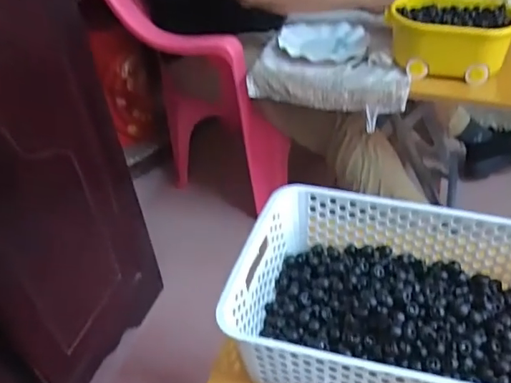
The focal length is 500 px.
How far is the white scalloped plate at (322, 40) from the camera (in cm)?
103.4
